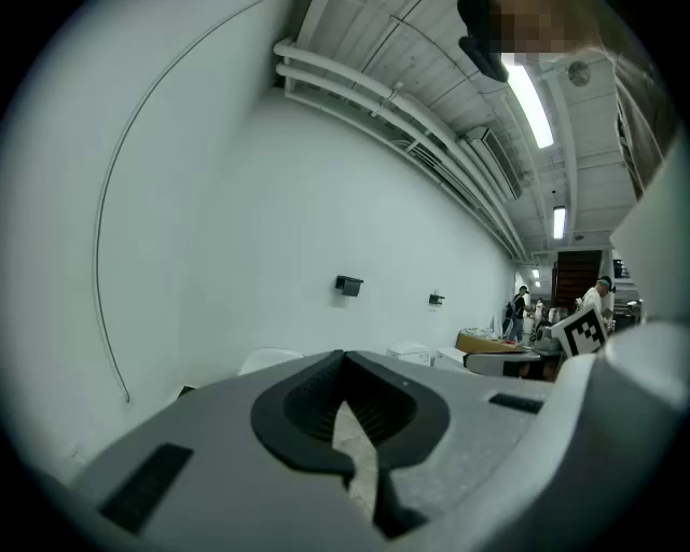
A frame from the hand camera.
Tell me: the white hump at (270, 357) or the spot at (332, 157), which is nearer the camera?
white hump at (270, 357)
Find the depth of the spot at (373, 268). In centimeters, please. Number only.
135.5
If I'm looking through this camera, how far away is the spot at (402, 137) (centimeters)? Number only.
149.2
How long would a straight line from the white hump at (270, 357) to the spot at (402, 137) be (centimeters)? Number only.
239.6
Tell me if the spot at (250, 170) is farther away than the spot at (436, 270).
No.
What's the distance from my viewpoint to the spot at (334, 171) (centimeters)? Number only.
119.4
